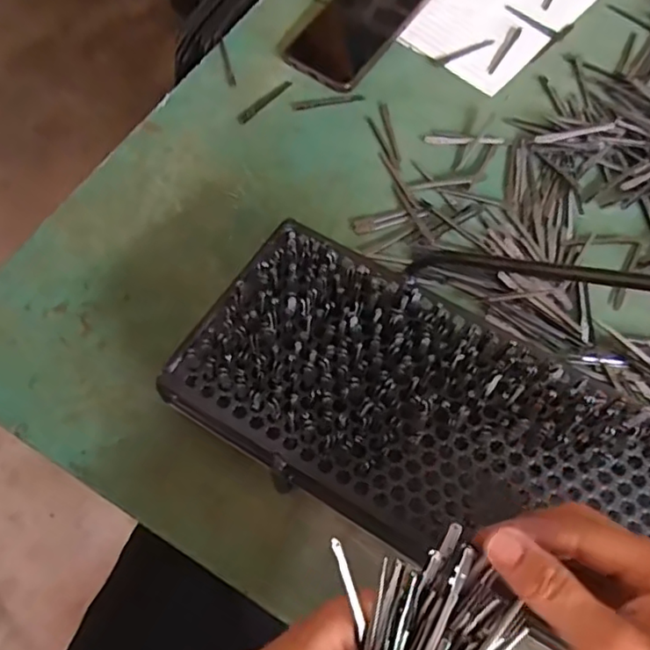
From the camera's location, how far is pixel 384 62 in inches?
22.10

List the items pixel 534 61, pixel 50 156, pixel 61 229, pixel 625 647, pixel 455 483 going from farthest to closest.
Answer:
pixel 50 156 → pixel 534 61 → pixel 61 229 → pixel 455 483 → pixel 625 647

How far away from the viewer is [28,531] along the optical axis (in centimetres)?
96.1

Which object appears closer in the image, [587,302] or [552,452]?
[552,452]

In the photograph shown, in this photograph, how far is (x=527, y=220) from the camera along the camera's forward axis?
0.485m

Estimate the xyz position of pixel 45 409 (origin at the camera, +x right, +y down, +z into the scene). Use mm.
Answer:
(-195, 59, 413)

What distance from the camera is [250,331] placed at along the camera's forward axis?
359mm

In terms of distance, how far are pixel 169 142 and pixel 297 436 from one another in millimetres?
314

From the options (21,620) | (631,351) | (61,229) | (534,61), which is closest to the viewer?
(631,351)

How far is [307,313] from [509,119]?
0.298m

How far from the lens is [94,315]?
0.448m

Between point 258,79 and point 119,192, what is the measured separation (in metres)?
0.170

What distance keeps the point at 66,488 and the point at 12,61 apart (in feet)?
3.304

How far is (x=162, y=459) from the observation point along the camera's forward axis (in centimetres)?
39.7

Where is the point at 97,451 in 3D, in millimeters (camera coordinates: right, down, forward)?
(-154, 85, 401)

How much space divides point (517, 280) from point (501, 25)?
0.292 m

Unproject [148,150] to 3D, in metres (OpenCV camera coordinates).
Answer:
(-0.155, -0.152, 0.518)

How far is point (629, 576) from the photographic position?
0.782ft

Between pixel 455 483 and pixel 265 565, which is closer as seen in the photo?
pixel 455 483

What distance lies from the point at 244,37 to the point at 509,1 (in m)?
0.267

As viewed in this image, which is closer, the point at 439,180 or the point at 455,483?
the point at 455,483

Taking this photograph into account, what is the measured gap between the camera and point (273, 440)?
1.107ft

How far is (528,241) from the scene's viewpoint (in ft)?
1.547
